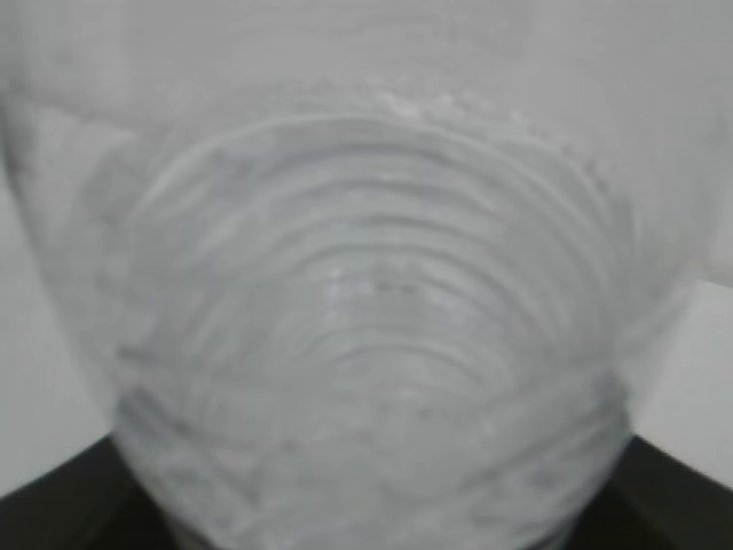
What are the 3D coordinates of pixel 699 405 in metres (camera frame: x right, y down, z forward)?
(0.181, 0.082, 0.311)

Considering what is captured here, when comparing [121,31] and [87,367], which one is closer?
[87,367]

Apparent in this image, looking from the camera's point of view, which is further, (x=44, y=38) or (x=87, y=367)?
(x=44, y=38)

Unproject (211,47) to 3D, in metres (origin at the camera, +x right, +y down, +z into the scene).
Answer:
(-0.118, -0.154, 0.422)

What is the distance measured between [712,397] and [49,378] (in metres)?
0.361

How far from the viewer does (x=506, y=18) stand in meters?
0.361

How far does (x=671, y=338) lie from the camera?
1.147ft

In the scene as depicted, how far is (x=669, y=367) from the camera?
33.1 centimetres

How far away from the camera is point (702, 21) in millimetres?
317

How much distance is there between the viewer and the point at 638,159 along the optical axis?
38.4 centimetres

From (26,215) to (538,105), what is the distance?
0.368 meters

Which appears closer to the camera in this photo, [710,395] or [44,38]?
[710,395]

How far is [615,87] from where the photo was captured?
364mm

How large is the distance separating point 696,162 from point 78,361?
1.287 ft

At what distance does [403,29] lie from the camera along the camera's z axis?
386 millimetres

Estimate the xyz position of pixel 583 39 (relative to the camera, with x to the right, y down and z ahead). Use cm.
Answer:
(13.2, -13.3, 35.0)

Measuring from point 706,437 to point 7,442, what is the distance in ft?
1.147

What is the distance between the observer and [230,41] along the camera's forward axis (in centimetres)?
41.7

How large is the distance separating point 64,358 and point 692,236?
0.405 m

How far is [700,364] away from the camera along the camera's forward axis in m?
0.333

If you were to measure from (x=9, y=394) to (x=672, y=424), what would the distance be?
0.346 meters
